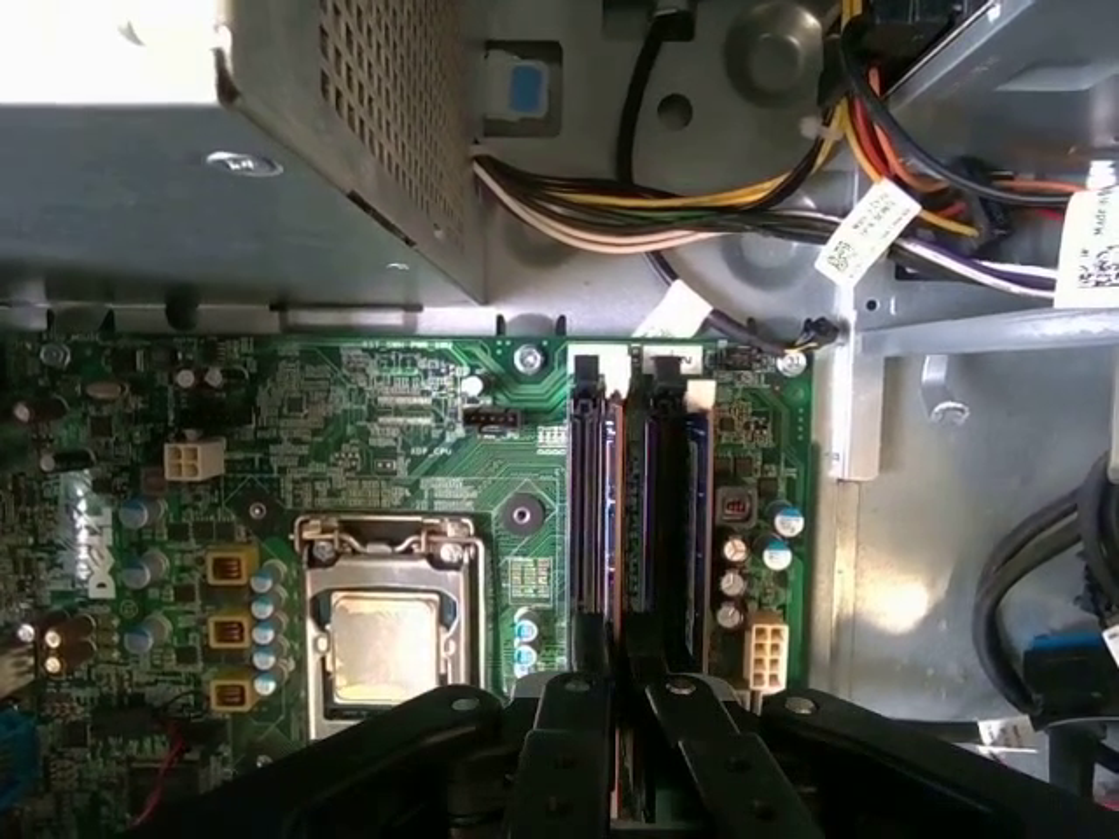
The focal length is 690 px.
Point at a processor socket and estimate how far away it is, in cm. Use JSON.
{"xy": [394, 589], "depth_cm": 19.2}
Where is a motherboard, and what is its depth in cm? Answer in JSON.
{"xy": [270, 537], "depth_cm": 19.6}
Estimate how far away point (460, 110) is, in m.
0.152
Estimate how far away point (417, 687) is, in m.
0.194
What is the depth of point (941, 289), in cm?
19.2
